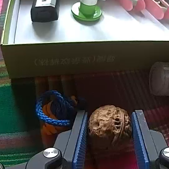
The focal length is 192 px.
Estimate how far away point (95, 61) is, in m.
0.141
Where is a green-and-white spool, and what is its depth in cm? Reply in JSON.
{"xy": [87, 0], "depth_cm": 17.8}
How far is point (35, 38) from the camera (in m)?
0.163
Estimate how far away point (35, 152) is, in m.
0.107
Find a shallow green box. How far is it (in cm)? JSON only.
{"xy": [110, 61], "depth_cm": 14.5}
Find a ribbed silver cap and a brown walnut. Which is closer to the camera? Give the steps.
Ribbed silver cap: at (163, 78), depth ≈ 13.8 cm
Brown walnut: at (110, 126), depth ≈ 10.5 cm
Comparison: 10.5 < 13.8
Closer to the camera: brown walnut
